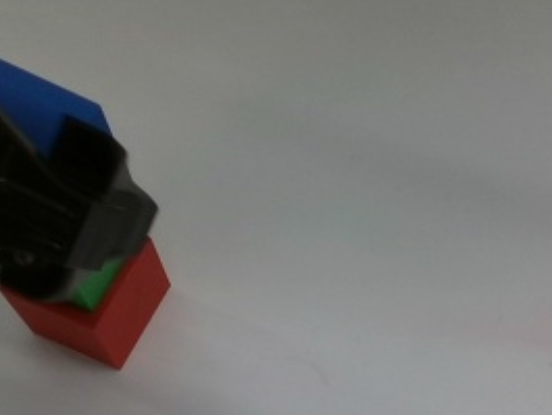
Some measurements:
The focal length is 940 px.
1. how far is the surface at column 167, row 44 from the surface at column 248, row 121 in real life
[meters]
0.076 m
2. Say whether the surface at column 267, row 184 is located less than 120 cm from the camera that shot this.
yes
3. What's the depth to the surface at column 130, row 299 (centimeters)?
43.7 cm
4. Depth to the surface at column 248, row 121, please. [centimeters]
52.3 cm
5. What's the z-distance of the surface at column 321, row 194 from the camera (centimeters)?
49.3 cm
